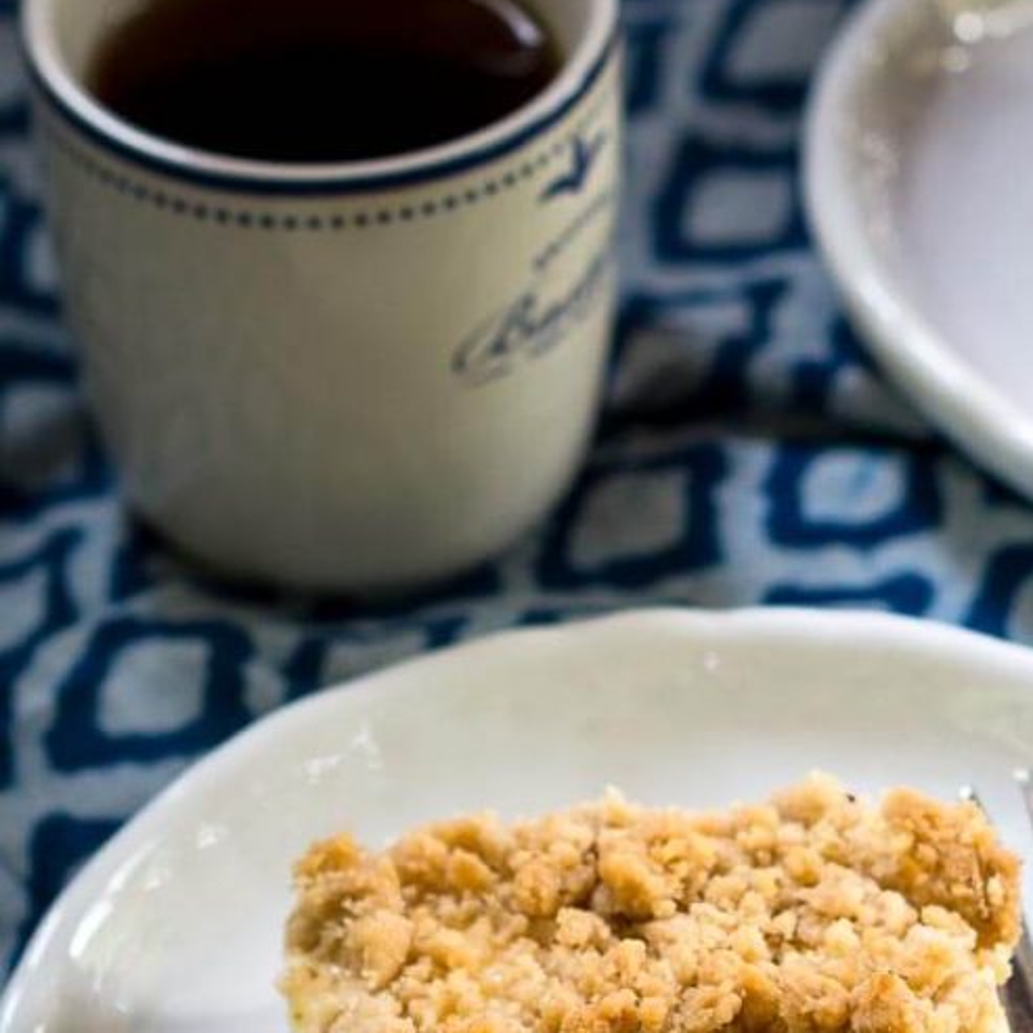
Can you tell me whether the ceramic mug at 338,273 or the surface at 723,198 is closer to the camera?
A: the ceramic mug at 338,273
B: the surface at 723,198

A

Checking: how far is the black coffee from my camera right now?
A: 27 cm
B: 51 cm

B

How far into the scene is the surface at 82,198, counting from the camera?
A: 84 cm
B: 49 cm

B

